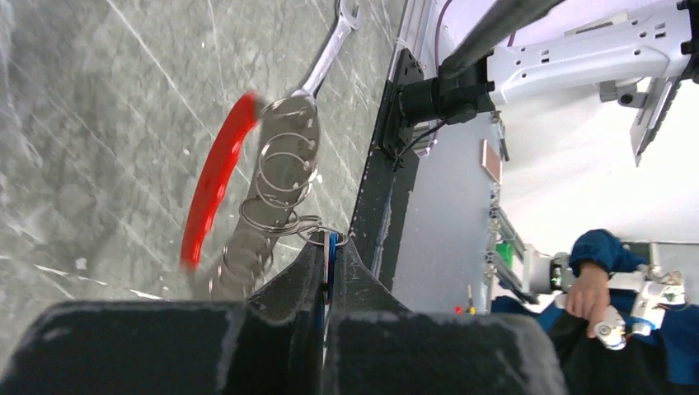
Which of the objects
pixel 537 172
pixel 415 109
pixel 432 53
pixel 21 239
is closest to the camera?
pixel 21 239

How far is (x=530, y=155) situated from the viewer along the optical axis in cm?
151.1

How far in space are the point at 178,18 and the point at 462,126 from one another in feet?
2.052

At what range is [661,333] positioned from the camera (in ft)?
2.901

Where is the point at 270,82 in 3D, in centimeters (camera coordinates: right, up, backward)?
(-8.1, 12.2, -37.1)

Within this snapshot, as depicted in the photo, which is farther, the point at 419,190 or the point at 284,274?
the point at 419,190

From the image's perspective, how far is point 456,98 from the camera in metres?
0.477

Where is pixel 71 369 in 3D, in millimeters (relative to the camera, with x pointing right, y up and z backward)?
(-24, -15, -30)

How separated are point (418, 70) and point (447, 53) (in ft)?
0.546

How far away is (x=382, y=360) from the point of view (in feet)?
0.101

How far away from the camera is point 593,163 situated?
4.764ft

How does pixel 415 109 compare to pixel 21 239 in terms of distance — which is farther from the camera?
pixel 415 109

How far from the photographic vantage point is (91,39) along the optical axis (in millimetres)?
247

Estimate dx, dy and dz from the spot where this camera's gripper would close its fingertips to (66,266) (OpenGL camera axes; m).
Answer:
(-0.177, -0.026, -0.079)

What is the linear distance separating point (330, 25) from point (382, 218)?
0.875ft

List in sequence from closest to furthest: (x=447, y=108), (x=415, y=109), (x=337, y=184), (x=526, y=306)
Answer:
1. (x=337, y=184)
2. (x=447, y=108)
3. (x=415, y=109)
4. (x=526, y=306)

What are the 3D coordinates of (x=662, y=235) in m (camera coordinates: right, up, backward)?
(1.625, -0.187, -1.822)

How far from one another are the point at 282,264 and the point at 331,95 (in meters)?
0.217

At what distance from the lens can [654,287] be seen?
2.810 feet

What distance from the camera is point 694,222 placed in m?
1.650

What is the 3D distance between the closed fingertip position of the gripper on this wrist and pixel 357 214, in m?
0.322

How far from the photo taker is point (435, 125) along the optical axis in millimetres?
551

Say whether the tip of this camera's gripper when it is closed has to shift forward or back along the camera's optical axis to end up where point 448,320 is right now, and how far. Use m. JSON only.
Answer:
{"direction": "back", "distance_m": 0.116}

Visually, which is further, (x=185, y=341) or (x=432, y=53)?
(x=432, y=53)

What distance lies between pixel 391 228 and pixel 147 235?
13.43 inches

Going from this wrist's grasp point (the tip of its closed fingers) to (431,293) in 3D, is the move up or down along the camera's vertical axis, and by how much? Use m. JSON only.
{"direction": "down", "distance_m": 0.146}

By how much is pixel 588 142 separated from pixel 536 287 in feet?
2.192
